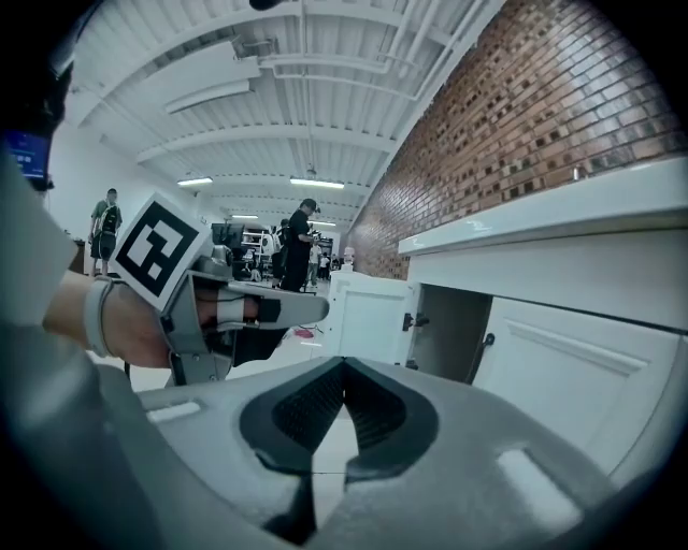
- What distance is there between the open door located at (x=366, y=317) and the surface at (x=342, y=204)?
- 4.54 meters
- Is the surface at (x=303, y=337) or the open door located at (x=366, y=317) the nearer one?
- the open door located at (x=366, y=317)
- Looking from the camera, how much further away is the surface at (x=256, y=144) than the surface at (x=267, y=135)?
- 0.37 meters
